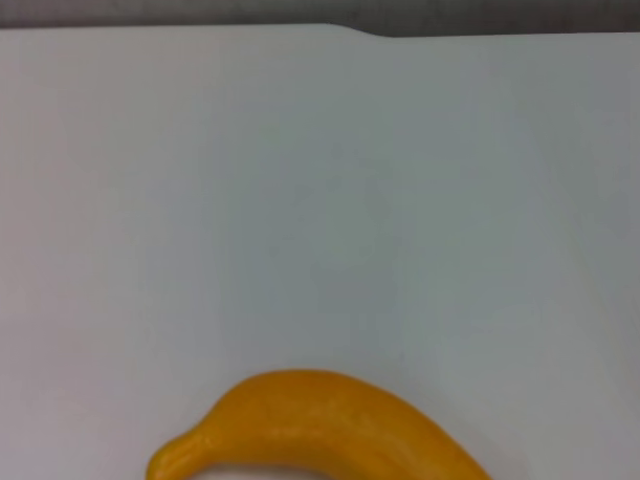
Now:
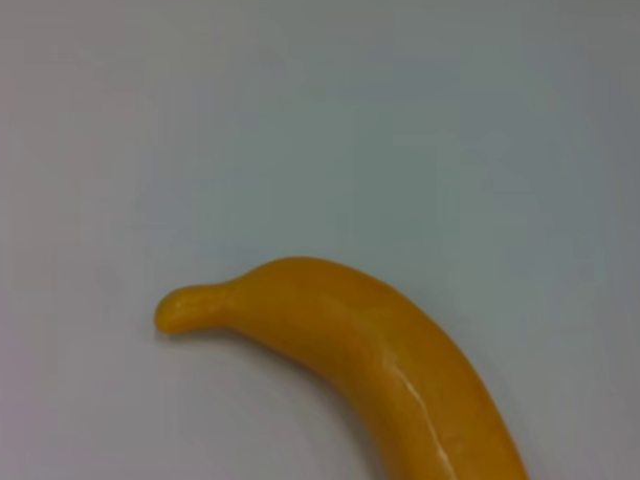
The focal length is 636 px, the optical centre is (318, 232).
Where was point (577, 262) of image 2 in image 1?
[526, 296]
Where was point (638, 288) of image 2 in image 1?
[578, 313]
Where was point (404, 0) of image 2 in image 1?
[362, 71]
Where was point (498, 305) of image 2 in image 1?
[462, 342]
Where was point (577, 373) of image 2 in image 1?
[531, 393]
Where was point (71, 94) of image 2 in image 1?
[86, 198]
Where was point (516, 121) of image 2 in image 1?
[467, 173]
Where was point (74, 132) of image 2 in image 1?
[94, 232]
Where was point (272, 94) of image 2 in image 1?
[257, 175]
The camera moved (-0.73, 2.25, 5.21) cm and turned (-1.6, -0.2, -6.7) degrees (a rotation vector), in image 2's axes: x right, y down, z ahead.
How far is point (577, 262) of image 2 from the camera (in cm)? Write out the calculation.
Match in image 1: (526, 296)
Lens distortion: small
Corrected for the turn = (526, 296) rotated by (1.6, 0.2, 6.7) degrees = (520, 302)
Shift in x = 520 - 577 = -57 px
Pixels from centre = 520 - 318 = 202 px
Depth = (focal length · move right - pixels from centre · move ahead) / shift = (636 · (-0.73) - 202 · 5.21) / (-57) = (-464.28 - 1052.42) / (-57) = -1516.7 / (-57) = 26.6 cm
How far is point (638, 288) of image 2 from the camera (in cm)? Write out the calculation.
Match in image 1: (578, 313)
Lens distortion: small
Corrected for the turn = (578, 313) rotated by (1.6, 0.2, 6.7) degrees = (569, 325)
Shift in x = 569 - 638 = -69 px
Pixels from centre = 569 - 318 = 251 px
Depth = (focal length · move right - pixels from centre · move ahead) / shift = (636 · (-0.73) - 251 · 5.21) / (-69) = (-464.28 - 1307.71) / (-69) = -1771.99 / (-69) = 25.7 cm
